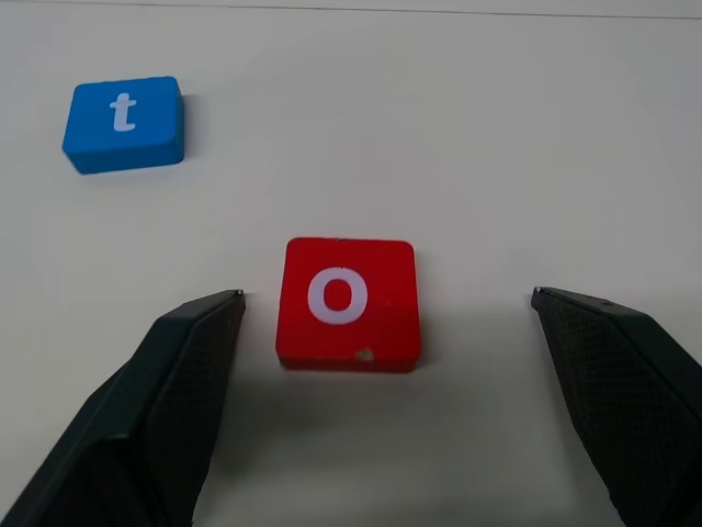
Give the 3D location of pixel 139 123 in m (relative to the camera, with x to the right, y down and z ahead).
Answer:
(-0.059, -0.040, 0.122)

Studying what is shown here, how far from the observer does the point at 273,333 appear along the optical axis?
0.102m

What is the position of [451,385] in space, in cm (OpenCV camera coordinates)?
(2.4, 2.8, 9.8)

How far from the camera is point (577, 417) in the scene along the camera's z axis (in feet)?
0.279

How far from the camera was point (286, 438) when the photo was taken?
0.090 metres

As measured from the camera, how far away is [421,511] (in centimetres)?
8.4

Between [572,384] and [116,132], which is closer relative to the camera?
[572,384]

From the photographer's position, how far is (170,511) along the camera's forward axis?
0.064 meters

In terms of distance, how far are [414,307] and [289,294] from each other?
2.8cm

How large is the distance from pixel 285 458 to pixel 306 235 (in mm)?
55

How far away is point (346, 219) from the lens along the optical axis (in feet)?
0.390

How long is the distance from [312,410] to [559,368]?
0.179 feet

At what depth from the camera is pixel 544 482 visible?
0.287 ft

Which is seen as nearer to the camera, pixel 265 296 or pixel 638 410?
pixel 638 410

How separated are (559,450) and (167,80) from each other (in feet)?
0.477

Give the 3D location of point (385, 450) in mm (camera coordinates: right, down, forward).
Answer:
(8, 39, 90)

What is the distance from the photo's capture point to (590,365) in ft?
0.258

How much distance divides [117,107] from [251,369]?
8.8 cm

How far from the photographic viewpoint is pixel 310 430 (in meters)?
0.091

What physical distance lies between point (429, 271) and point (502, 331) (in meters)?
0.023

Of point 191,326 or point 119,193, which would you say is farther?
point 119,193
